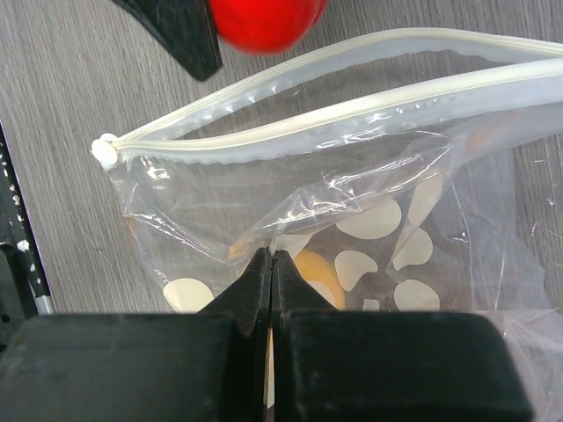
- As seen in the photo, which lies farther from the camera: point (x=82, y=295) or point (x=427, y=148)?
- point (x=82, y=295)
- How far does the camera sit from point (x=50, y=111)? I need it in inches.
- around 8.8 inches
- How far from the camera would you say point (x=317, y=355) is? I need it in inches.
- around 1.3 inches
